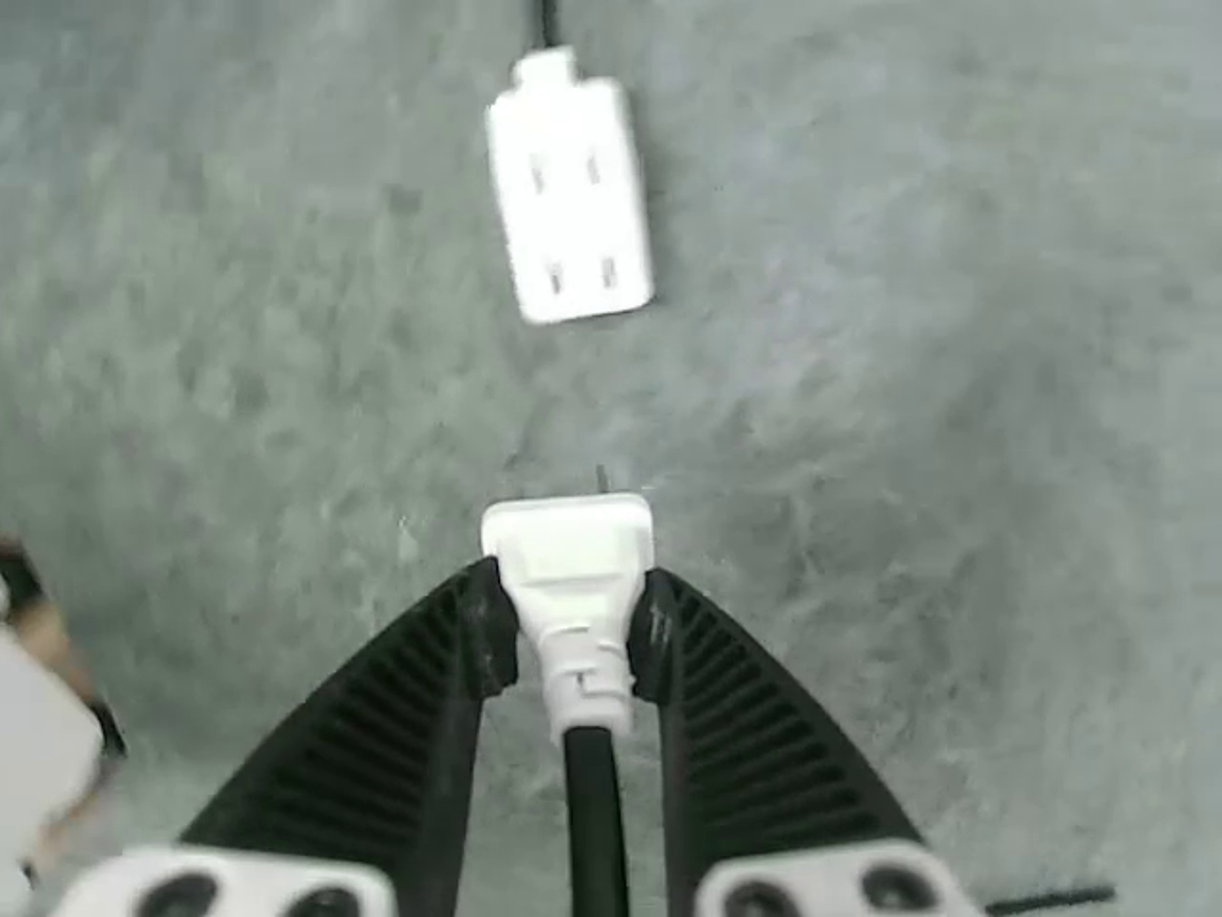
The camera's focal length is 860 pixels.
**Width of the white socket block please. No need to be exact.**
4 centimetres

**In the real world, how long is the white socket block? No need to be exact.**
6 centimetres

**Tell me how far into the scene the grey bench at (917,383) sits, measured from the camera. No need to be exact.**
24 centimetres

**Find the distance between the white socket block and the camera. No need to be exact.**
20 centimetres

